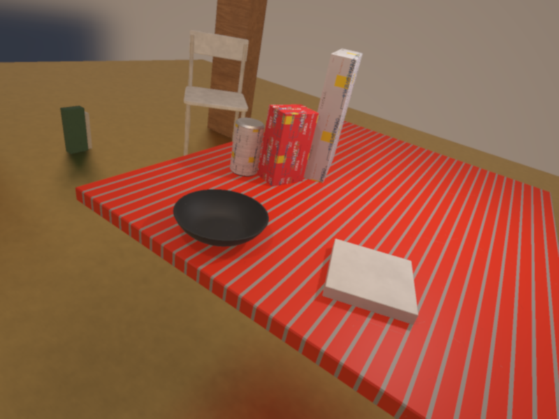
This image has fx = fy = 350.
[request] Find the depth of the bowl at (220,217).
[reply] approx. 64.9 cm
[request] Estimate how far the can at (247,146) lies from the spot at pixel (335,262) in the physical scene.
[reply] approx. 34.9 cm
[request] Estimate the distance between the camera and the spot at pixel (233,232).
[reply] approx. 61.5 cm
